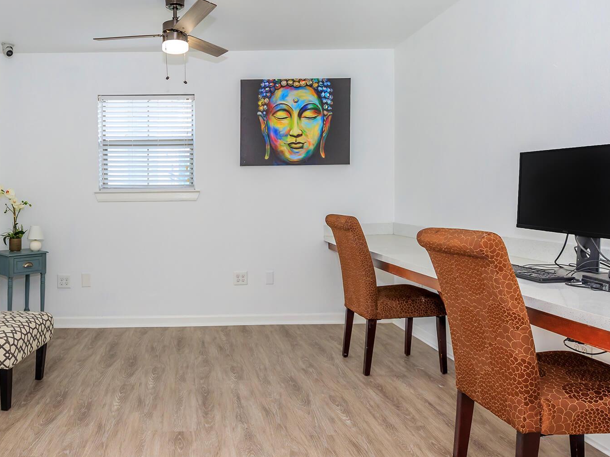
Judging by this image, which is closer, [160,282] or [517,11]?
[517,11]

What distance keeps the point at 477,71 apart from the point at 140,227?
2728 millimetres

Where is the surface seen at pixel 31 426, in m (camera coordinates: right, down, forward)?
(-1.33, 0.97, 2.24)

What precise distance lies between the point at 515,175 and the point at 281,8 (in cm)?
174

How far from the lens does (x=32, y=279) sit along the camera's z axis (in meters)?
3.87

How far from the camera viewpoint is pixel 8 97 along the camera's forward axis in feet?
12.4

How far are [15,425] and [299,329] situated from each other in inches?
94.4

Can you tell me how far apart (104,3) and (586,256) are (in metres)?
2.87

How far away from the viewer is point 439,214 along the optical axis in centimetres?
377

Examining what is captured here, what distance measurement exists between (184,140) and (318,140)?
3.73 ft

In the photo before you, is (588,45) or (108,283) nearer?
(588,45)

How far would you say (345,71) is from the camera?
14.3 feet

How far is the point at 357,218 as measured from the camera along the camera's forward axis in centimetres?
436

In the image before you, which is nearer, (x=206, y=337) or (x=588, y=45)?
(x=588, y=45)

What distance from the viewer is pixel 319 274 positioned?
14.5 feet

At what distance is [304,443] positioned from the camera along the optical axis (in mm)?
2317

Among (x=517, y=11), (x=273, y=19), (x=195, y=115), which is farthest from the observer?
(x=195, y=115)

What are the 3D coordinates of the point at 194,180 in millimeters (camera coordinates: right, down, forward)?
(-959, -411, 4142)

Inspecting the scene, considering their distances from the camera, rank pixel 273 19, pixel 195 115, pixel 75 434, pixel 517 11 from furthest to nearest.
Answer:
pixel 195 115 > pixel 273 19 > pixel 517 11 > pixel 75 434

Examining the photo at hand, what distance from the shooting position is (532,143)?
9.28 ft

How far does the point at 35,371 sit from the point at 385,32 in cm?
348

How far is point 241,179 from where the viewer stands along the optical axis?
423cm

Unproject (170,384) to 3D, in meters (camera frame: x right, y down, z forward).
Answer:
(-0.82, 0.94, 2.91)
